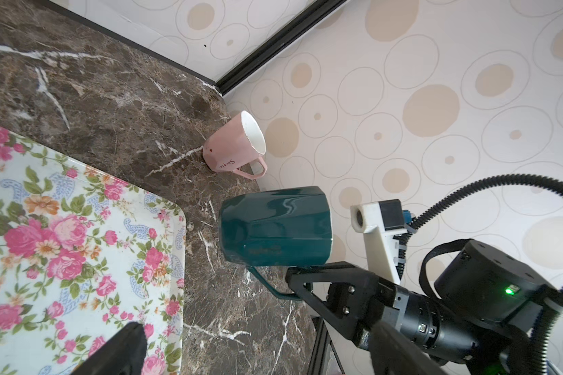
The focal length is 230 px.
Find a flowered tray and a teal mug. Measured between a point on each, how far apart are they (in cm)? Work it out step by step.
Flowered tray: pixel (58, 248), depth ≈ 21.6 cm
Teal mug: pixel (274, 225), depth ≈ 22.1 cm
Offset in the image plane ≈ 20.5 cm
Depth offset = 22.1 - 21.6 = 0.5 cm
Distance = √(offset in the image plane² + depth offset²) = √(20.5² + 0.5²) = 20.5 cm
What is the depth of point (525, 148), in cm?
46.1
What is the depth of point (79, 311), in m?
0.21
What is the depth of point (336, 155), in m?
0.61
